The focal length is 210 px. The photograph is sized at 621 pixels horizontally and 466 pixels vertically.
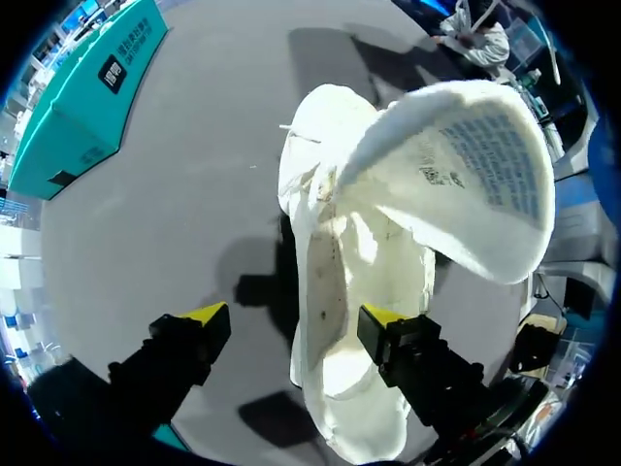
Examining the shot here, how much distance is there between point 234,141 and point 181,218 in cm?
9.5

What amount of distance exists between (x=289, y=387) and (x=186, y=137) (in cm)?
29.2

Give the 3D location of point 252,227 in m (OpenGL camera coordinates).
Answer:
(-0.046, 0.004, -0.181)

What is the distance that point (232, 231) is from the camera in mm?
180

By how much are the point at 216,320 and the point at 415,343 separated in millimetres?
89

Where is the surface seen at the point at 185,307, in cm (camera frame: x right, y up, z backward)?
(-11.7, -7.4, -17.0)

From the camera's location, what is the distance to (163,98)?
188 mm

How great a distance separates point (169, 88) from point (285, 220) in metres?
0.26

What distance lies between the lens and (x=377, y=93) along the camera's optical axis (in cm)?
20.4

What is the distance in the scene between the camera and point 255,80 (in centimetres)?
19.6

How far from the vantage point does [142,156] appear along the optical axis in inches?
7.10

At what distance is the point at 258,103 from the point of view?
193mm

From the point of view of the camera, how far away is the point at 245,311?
17.4cm

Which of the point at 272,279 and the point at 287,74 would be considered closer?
the point at 272,279

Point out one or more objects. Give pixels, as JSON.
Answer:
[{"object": "tongue", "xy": [474, 164]}]

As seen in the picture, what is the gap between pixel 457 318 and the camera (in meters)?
0.18

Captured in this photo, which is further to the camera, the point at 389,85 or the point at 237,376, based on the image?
the point at 389,85
